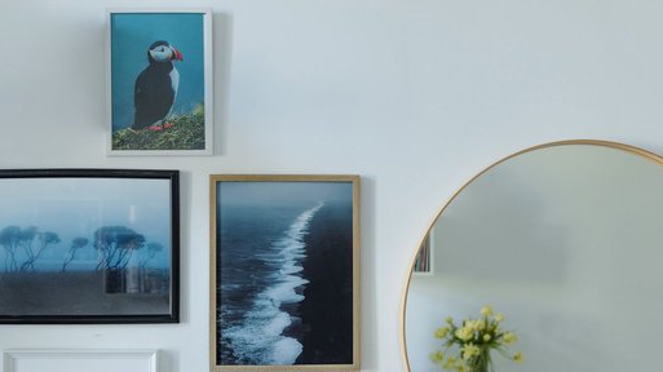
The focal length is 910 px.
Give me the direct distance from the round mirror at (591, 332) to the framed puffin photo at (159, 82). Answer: around 2.6 ft
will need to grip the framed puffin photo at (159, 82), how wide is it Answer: around 0.5 ft
